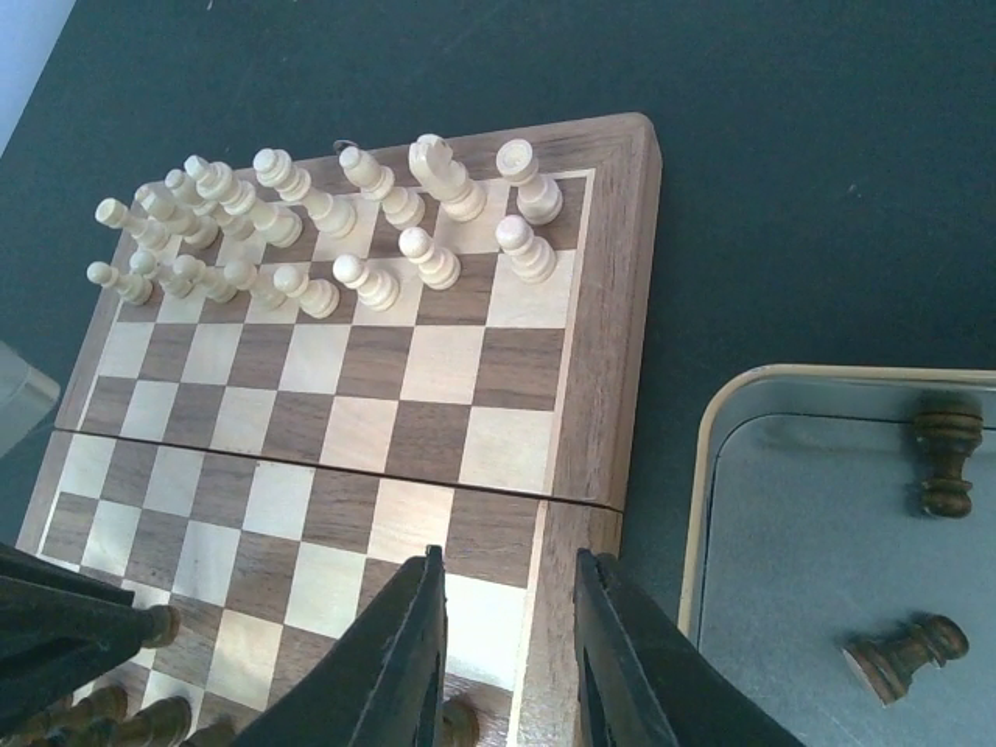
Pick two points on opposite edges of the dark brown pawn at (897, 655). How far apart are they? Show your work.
Actual span ≈ 2.8 cm
Endpoints: (862, 679), (950, 620)
Apparent span = √((950 - 862)² + (679 - 620)²) = 106 px
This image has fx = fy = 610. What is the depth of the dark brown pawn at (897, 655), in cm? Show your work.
Distance = focal length · actual span / apparent span = 610 · 2.8 / 106 = 16.1 cm
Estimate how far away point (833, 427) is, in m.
0.186
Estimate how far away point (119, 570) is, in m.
0.262
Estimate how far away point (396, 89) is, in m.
0.315
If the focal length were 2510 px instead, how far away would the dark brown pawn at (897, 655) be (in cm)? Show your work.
Distance = focal length · actual span / apparent span = 2510 · 2.8 / 106 = 66.3 cm
